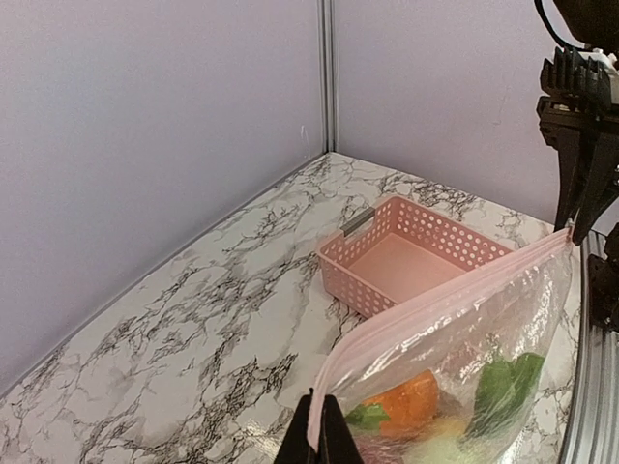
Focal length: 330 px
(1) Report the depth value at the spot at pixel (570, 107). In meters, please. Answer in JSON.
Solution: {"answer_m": 0.175}
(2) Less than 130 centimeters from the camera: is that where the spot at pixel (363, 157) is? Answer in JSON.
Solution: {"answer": true}
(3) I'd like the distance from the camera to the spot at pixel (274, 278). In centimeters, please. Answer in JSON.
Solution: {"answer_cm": 53.7}
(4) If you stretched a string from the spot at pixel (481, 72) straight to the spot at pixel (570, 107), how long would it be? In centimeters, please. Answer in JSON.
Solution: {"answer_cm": 51.8}
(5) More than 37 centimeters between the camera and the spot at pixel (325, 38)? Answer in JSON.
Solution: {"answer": true}
